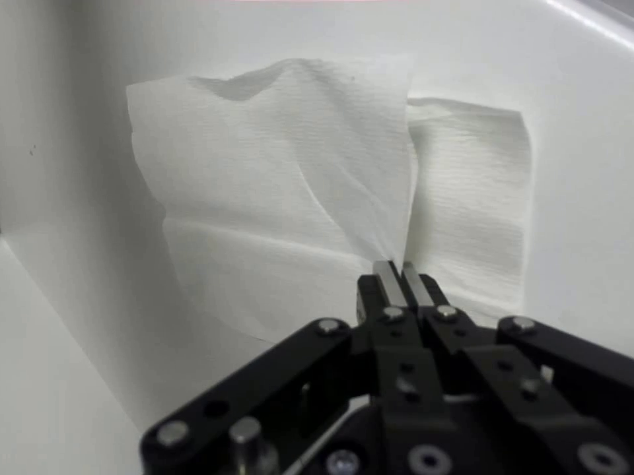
Query: depth from camera for the spot at [135, 338]
Result: ~17.3 inches
Query: Need depth of the spot at [365, 230] from the camera.
Result: ~7.7 inches
Query: Compute the depth of the spot at [325, 37] in camera coordinates.
Result: ~7.0 inches
Query: In three-dimensional space, how far apart are the spot at [135, 338] and the spot at [365, 230]?
Result: ~13.0 inches
Query: how far apart the spot at [380, 205] and the spot at [219, 257]
Result: ~5.2 inches
